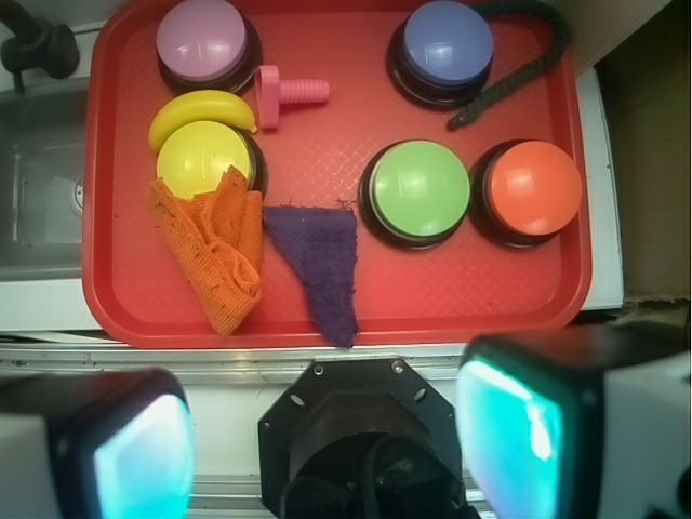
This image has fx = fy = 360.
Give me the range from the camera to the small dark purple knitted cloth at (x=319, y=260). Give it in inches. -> 10.8
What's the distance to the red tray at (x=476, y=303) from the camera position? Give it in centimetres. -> 29.2
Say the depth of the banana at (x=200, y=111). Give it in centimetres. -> 26.4
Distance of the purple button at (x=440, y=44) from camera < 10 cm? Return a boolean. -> false
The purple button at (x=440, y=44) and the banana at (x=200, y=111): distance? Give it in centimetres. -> 18.8
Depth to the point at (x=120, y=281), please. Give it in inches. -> 11.2
